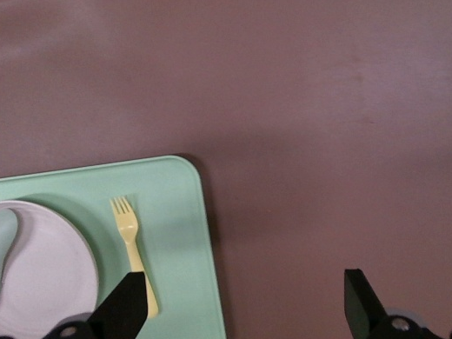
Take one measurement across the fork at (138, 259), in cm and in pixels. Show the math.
Physical span ≈ 15.4 cm
Opposite edges: (118, 197), (157, 314)
Span in the image = √((157 − 118)² + (314 − 197)²) = 123 px
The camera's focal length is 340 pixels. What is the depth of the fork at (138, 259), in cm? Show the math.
Depth = focal length × physical span / span in the image = 340 × 15.4 / 123 = 42.6 cm
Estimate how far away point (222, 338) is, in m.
0.42
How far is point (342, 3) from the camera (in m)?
0.37
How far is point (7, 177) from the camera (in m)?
0.41
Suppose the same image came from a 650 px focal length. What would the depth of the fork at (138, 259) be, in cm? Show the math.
Depth = focal length × physical span / span in the image = 650 × 15.4 / 123 = 81.4 cm
